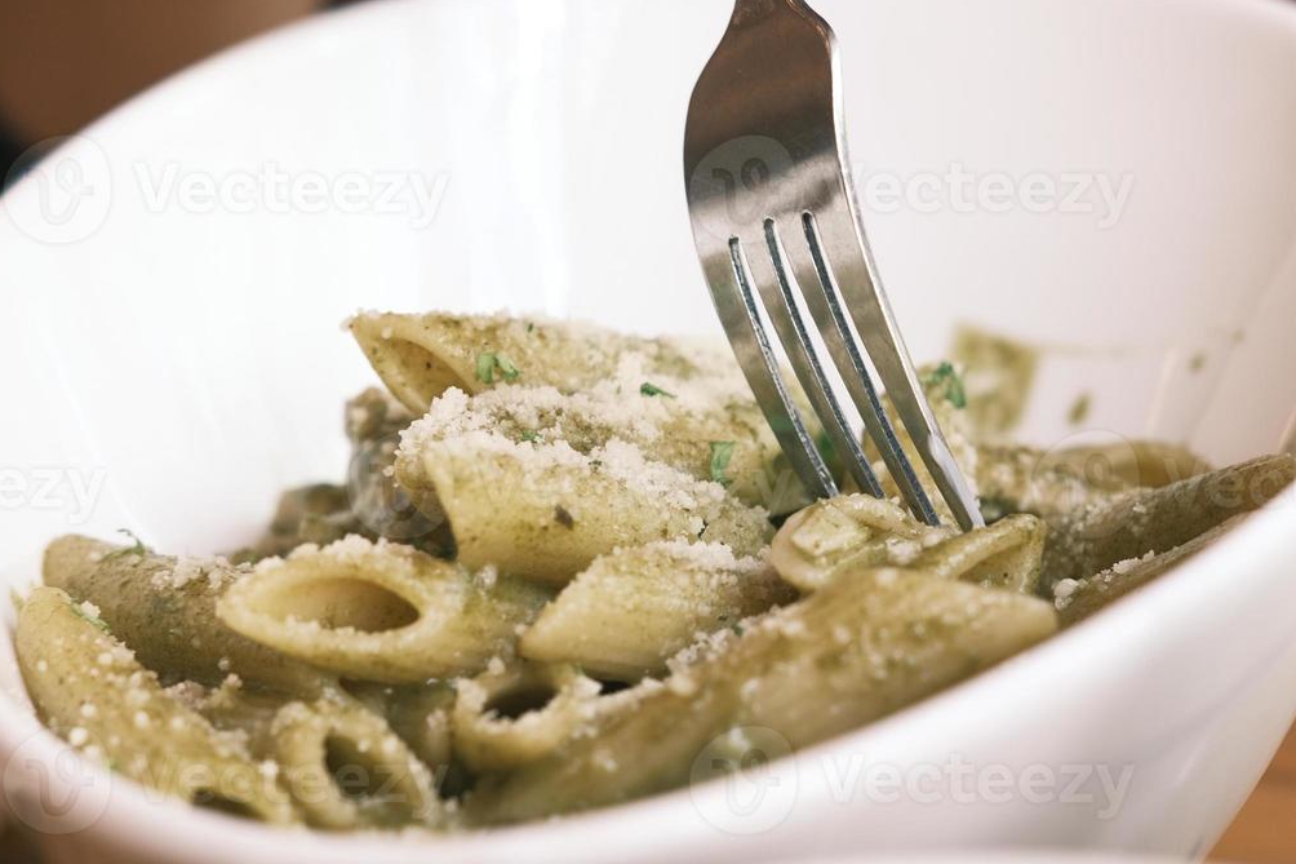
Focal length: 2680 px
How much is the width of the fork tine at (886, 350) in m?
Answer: 0.004 metres
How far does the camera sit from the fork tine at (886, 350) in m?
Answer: 0.300 metres
